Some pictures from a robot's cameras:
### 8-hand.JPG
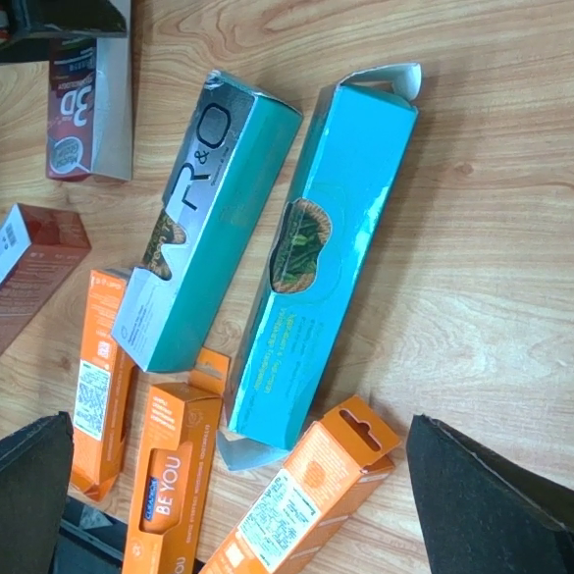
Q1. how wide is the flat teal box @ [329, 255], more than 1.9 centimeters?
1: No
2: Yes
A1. 2: Yes

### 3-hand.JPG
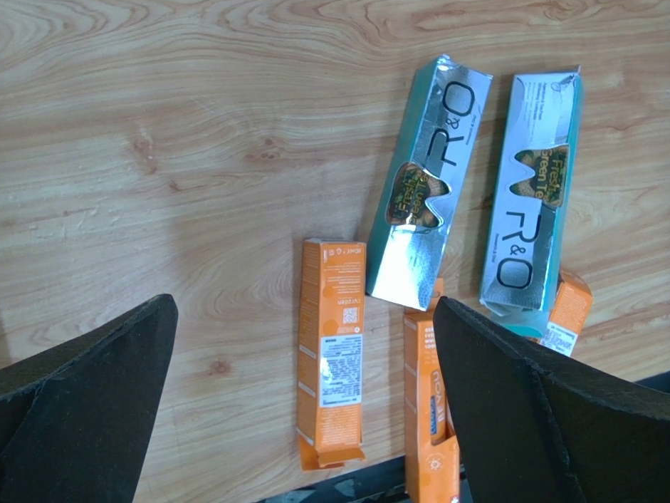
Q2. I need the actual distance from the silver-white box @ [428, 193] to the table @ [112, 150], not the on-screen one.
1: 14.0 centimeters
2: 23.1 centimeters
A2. 2: 23.1 centimeters

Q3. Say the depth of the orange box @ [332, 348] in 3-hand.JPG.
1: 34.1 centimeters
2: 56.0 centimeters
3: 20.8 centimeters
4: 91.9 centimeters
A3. 1: 34.1 centimeters

